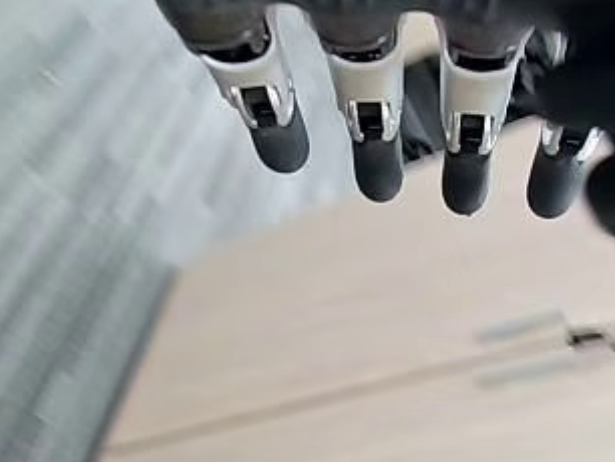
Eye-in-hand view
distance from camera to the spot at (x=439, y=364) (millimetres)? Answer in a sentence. The camera is separated from the spot at (x=439, y=364) by 621 mm.
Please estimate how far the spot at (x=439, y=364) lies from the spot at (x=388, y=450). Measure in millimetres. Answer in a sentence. A string stretched from the spot at (x=439, y=364) to the spot at (x=388, y=450) would measure 103 mm.
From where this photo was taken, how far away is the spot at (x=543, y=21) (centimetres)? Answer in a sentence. Relative to the camera, the spot at (x=543, y=21) sits at a depth of 6.4 cm.
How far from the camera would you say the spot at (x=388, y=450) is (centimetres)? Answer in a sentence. In camera coordinates, the spot at (x=388, y=450) has a depth of 58.3 cm.
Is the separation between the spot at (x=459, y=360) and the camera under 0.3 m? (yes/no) No.
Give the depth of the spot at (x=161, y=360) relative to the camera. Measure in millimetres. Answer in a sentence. The depth of the spot at (x=161, y=360) is 896 mm.
